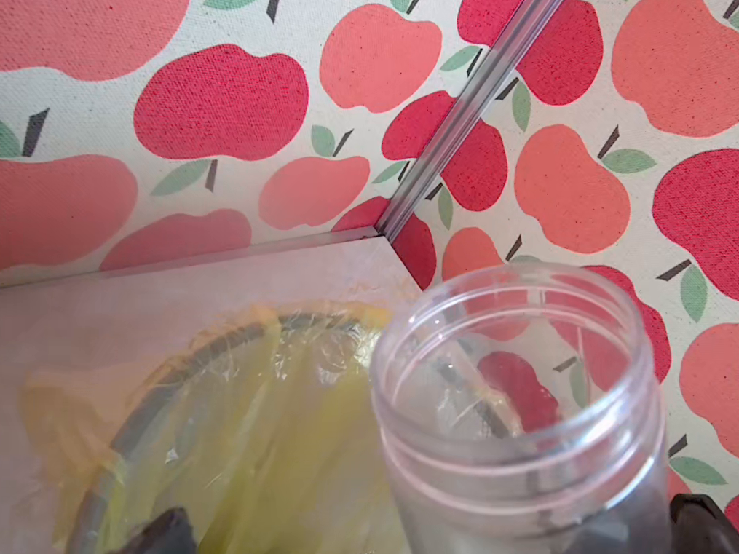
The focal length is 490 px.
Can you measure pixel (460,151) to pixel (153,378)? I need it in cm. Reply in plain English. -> Pixel (460,151) and pixel (153,378) are 65.6 centimeters apart.
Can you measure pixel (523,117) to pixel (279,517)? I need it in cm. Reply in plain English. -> Pixel (523,117) and pixel (279,517) are 59.6 centimeters apart.
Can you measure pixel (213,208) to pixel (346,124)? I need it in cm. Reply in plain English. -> Pixel (213,208) and pixel (346,124) are 19.2 centimeters apart.
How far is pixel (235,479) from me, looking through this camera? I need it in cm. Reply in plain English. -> The range from the camera to pixel (235,479) is 28.7 centimeters.
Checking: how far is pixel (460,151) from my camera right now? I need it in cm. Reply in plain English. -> The camera depth at pixel (460,151) is 78.5 centimeters.
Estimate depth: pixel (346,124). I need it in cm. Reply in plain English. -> Pixel (346,124) has a depth from the camera of 64.5 centimeters.
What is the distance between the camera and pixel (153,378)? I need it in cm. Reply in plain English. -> The distance from the camera to pixel (153,378) comes out to 22.3 centimeters.
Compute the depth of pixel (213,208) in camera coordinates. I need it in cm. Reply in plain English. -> The camera depth at pixel (213,208) is 61.6 centimeters.
